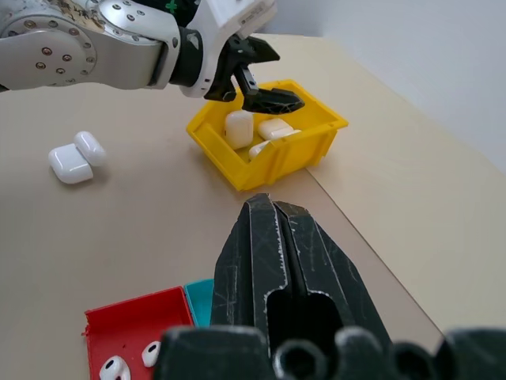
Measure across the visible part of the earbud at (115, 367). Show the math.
True span ≈ 1.7 cm
Edges: (102, 367), (128, 367)
Apparent span = 128 − 102 = 26 px
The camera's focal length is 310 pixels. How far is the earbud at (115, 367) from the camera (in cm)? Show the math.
Distance from the camera = focal length × true span ÷ apparent span = 310 × 1.7 ÷ 26 = 20.3 cm
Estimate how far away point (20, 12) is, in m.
0.19
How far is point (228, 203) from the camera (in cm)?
36.1
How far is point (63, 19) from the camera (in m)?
0.20
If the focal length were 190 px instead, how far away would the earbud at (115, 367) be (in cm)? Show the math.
Distance from the camera = focal length × true span ÷ apparent span = 190 × 1.7 ÷ 26 = 12.4 cm
